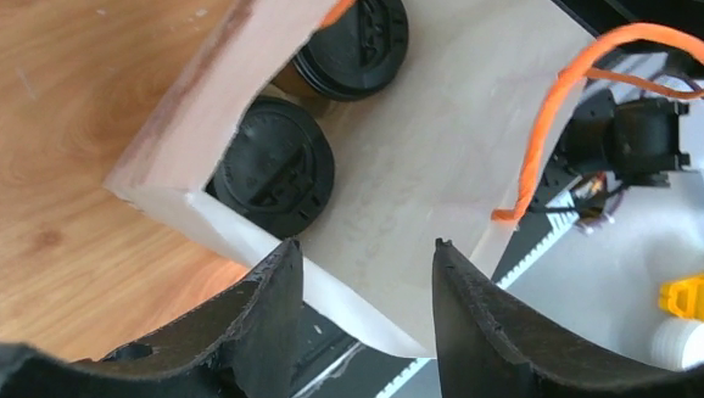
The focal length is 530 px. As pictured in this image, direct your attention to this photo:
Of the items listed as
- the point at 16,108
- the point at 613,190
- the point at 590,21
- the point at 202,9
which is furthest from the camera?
the point at 613,190

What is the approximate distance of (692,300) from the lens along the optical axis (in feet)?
2.377

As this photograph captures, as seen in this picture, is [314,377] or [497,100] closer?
[497,100]

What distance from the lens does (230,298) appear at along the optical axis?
0.099 meters

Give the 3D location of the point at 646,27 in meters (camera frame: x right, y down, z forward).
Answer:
(0.082, -0.048, 0.141)

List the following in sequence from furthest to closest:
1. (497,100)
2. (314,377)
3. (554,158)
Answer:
1. (554,158)
2. (314,377)
3. (497,100)

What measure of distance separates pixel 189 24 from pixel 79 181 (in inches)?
5.57

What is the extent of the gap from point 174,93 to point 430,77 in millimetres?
188

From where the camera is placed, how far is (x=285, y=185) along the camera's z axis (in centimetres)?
32.3

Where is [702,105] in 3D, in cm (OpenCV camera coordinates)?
(31.9, -8.5, 46.1)

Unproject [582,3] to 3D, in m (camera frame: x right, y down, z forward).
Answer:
(0.077, -0.066, 0.171)

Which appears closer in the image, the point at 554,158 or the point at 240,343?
the point at 240,343

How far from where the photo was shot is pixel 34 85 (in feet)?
1.167

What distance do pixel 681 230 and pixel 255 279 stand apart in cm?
81.4

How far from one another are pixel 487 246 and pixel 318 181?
5.99 inches

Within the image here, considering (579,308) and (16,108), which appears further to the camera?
(579,308)

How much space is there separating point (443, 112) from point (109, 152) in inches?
9.54

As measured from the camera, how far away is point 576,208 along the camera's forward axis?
24.56 inches

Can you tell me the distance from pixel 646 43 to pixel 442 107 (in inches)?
5.26

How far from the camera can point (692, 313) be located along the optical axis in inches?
28.46

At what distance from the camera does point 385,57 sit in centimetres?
34.6

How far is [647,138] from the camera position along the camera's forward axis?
1.612 feet

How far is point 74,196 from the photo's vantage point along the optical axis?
0.369 m
